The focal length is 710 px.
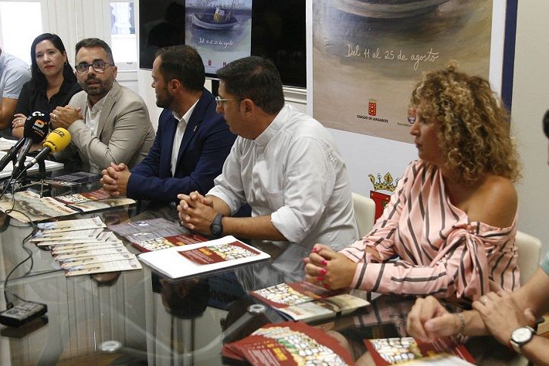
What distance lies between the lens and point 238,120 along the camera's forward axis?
255 cm

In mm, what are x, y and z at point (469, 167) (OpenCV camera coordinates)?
(503, -39, 1824)

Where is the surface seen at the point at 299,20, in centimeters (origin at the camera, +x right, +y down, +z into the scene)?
(15, -96, 424)

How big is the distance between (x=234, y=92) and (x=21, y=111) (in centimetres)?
229

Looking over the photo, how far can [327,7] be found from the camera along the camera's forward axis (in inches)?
144

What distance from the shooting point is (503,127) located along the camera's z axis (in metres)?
1.88

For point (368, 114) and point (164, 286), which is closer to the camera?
point (164, 286)

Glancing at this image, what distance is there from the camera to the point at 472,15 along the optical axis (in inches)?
115

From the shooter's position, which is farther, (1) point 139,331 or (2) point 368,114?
(2) point 368,114

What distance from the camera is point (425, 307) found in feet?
4.91

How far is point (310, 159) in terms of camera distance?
2.41 meters

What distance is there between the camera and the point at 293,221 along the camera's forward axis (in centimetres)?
232

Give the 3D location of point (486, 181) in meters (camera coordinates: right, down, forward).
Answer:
(0.55, 0.00, 1.84)

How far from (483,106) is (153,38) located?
12.1ft

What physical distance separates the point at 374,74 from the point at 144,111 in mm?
1142

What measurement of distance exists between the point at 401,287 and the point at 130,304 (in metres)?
0.66

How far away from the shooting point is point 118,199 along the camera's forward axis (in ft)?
9.13

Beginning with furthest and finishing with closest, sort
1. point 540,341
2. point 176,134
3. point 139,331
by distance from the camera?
point 176,134
point 139,331
point 540,341

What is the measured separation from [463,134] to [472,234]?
0.85 ft

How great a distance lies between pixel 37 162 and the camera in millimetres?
3076

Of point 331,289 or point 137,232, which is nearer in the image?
point 331,289

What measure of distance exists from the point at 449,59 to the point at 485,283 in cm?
153

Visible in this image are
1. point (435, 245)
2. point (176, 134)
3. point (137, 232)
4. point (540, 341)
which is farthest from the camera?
point (176, 134)
